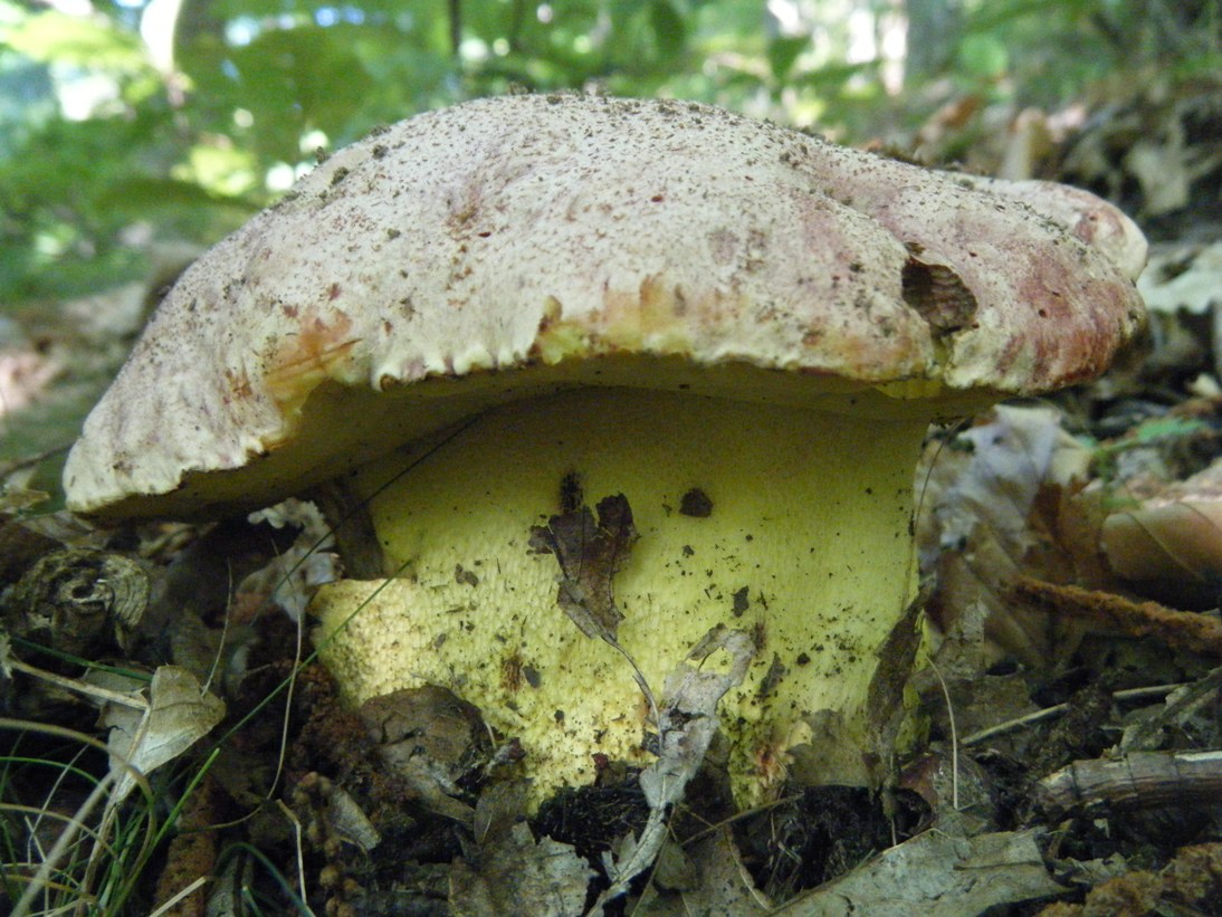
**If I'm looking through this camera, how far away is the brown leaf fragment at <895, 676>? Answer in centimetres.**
14.6cm

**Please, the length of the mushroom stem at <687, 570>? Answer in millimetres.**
76mm

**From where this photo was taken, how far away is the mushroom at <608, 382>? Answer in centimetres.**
12.6cm

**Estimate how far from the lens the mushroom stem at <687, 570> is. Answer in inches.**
5.6in

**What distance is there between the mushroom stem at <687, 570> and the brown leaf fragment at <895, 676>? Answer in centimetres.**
3.2cm

